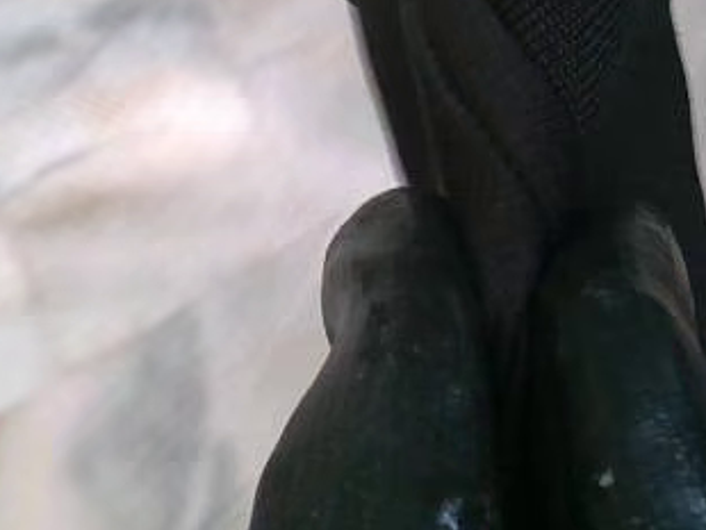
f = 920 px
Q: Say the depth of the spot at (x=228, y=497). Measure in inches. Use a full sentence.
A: The spot at (x=228, y=497) appears at a camera distance of 31.0 inches.
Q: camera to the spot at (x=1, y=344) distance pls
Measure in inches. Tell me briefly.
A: The spot at (x=1, y=344) is at a depth of 34.3 inches.
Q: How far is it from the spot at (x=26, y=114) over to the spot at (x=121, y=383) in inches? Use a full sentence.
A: From the spot at (x=26, y=114) to the spot at (x=121, y=383) it is 11.7 inches.
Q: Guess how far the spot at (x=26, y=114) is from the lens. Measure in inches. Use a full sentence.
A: The camera sees the spot at (x=26, y=114) at a depth of 36.5 inches.
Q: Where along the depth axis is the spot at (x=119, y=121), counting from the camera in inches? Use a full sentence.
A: From the lens, the spot at (x=119, y=121) is about 35.5 inches away.
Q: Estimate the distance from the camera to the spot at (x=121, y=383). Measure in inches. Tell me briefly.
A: The spot at (x=121, y=383) is at a depth of 32.9 inches.
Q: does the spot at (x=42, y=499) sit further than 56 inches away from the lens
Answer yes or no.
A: no
